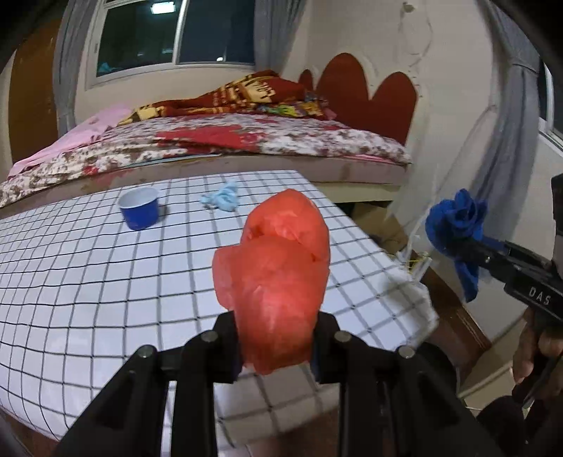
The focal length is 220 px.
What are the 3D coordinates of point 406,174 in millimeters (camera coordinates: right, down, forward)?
(683, -338, 927)

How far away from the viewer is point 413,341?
0.209 meters

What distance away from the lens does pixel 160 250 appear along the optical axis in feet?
0.961

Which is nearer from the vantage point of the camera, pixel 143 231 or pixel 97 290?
pixel 97 290

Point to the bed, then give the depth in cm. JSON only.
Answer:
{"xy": [246, 144], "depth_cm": 58.3}

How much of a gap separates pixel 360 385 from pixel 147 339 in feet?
0.719

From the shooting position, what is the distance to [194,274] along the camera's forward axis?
0.876ft

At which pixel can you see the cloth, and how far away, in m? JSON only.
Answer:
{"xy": [455, 218], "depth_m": 0.116}

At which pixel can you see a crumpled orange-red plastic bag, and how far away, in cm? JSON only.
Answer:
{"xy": [277, 274], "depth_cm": 8.8}

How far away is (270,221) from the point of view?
115 mm

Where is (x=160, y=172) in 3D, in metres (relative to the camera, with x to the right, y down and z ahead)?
(-0.316, -0.186, 0.518)

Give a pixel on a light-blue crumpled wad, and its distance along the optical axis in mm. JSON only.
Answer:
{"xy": [221, 199], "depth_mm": 388}

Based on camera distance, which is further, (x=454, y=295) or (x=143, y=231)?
(x=454, y=295)

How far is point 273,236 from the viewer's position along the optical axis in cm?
11.0

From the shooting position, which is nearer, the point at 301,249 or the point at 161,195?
the point at 301,249

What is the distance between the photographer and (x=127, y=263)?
0.262 meters

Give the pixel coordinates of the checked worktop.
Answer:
(88, 281)

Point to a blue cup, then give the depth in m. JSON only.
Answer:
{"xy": [139, 207], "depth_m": 0.299}

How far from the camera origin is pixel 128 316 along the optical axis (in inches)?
7.83

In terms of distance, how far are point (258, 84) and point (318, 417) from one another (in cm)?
168.7

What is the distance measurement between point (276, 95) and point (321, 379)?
1482 millimetres

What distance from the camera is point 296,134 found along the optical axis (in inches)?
26.60

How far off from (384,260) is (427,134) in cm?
92.7
